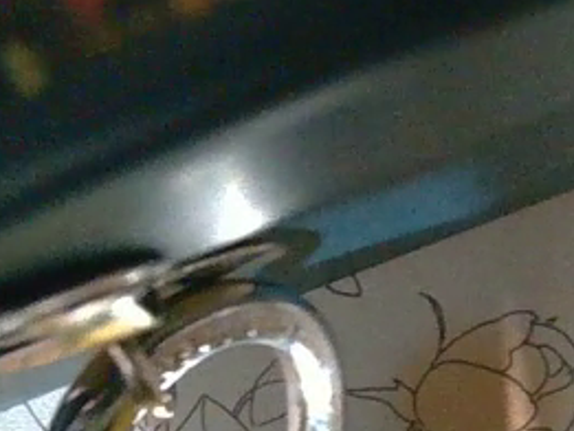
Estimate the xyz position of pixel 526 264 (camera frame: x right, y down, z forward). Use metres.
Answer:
(0.026, 0.005, 0.092)

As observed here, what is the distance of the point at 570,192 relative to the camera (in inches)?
3.62

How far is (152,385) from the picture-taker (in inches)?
2.58

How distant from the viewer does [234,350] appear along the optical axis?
100 millimetres

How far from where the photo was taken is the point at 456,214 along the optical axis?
8.6 centimetres

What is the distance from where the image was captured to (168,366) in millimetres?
67

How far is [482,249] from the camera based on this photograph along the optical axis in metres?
0.094

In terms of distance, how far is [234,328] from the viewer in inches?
2.76

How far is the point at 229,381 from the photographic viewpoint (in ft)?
0.328

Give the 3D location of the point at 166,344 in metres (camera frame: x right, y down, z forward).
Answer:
(-0.009, 0.010, 0.067)

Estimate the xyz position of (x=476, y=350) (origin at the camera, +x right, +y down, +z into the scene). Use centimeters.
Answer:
(2.1, 1.5, 9.3)

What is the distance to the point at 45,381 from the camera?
0.100 metres
